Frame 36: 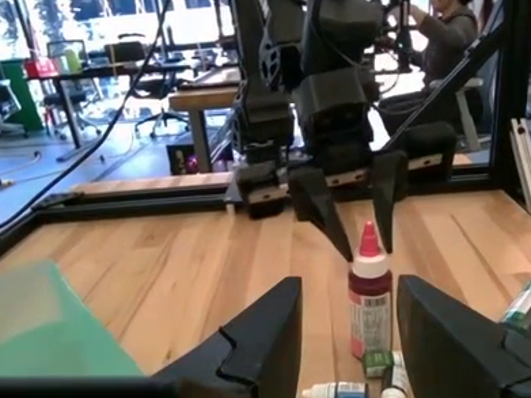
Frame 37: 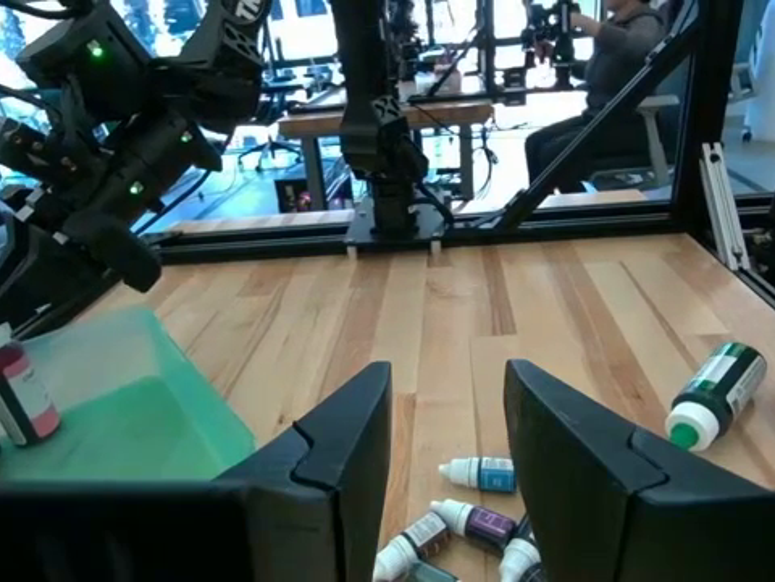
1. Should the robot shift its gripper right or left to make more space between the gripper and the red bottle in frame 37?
Right
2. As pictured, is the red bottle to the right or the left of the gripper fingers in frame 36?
Right
